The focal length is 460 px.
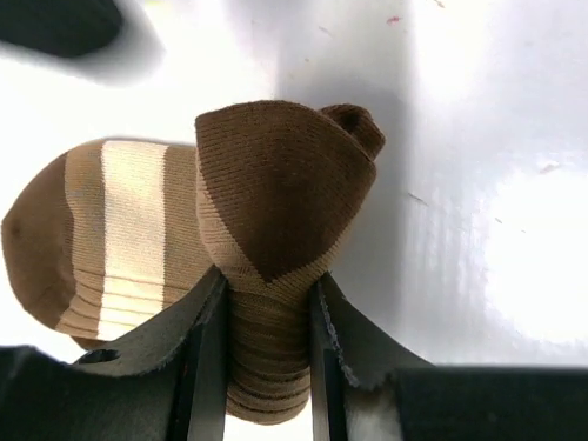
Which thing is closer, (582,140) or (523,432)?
(523,432)

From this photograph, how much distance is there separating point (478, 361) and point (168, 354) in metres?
0.113

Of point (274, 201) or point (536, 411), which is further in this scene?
point (274, 201)

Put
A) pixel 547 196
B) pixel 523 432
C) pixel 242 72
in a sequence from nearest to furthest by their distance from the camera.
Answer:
pixel 523 432
pixel 547 196
pixel 242 72

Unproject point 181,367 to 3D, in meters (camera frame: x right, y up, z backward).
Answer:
(-0.018, -0.024, -0.074)

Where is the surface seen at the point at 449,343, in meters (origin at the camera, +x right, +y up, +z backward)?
(0.051, -0.041, -0.152)

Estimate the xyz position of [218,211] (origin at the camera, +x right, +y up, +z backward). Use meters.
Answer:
(-0.019, 0.002, -0.114)

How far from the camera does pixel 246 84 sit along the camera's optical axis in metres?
0.158

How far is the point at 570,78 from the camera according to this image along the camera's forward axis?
5.11 inches

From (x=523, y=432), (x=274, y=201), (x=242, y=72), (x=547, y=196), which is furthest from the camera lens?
(x=242, y=72)

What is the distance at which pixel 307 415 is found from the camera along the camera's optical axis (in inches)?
6.73

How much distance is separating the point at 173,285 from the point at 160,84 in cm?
7.3

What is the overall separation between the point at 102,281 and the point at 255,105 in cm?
10.0

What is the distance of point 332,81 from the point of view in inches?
5.88

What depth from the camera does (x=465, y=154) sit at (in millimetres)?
141

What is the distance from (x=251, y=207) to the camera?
112 mm

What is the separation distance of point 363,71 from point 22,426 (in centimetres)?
13.4

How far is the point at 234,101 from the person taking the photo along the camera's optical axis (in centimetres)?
16.0

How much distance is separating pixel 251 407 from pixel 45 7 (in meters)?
0.107

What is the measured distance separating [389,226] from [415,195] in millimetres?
13

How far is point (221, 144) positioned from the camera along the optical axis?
0.110 m

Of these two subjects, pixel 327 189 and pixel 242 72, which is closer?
pixel 327 189

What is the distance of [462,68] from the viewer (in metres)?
0.138
